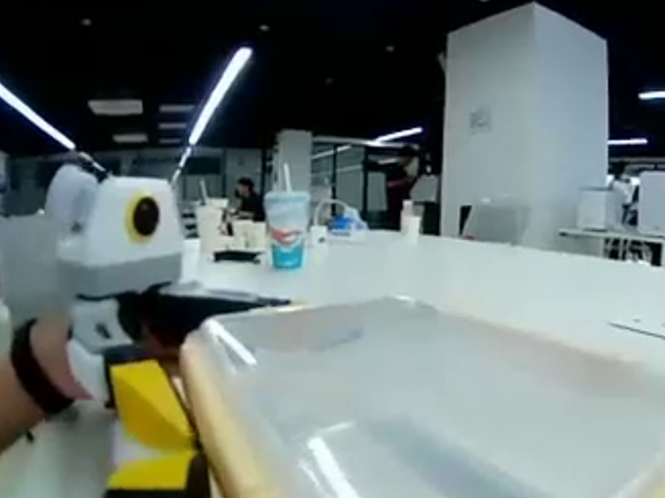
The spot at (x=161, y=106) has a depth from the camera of 588.4 cm.
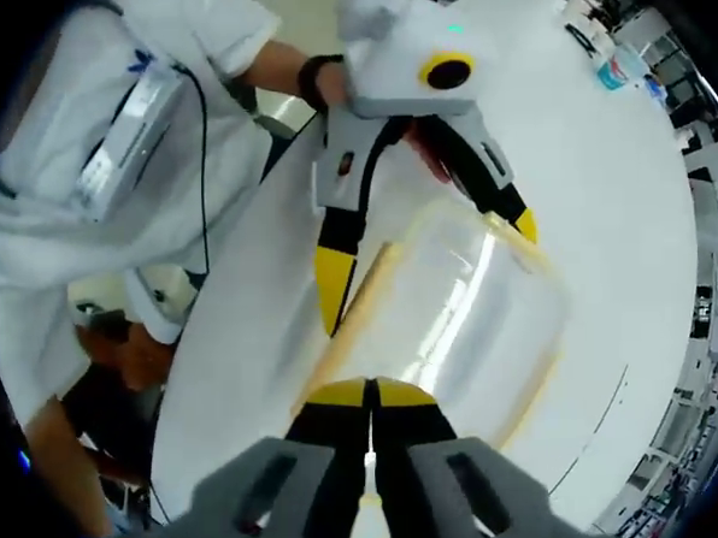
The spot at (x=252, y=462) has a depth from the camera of 4.6 cm.
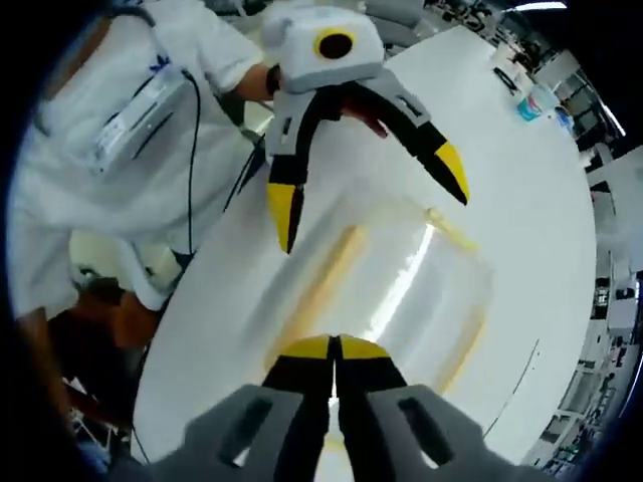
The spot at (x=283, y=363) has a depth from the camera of 7.7 cm.
